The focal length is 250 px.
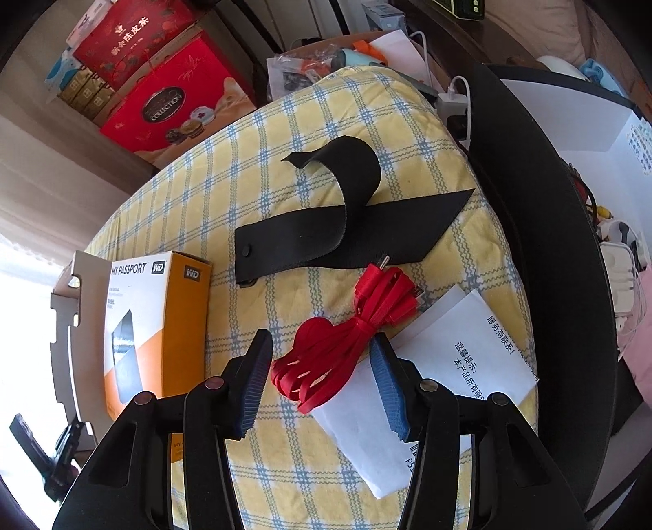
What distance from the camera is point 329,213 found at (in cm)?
14.8

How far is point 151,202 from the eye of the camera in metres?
0.229

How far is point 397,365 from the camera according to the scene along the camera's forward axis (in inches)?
3.42

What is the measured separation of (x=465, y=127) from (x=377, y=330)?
285 mm

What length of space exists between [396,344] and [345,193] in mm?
82

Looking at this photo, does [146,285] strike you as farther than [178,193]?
No

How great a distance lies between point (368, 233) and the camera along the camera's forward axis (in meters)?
0.140

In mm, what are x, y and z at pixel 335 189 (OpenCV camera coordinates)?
(10, -52, 156)

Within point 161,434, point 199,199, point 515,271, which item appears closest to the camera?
point 161,434

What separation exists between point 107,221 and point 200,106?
335 millimetres

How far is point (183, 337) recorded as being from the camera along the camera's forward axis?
0.138m

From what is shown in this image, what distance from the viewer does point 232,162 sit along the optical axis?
0.196m

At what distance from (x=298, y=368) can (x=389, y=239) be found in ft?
0.272

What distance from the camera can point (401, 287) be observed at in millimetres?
113

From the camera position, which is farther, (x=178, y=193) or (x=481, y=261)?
(x=178, y=193)

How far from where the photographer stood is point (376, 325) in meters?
0.113

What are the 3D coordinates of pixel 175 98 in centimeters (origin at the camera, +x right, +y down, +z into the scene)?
(-30.8, -36.8, 37.6)

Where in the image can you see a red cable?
(346, 338)
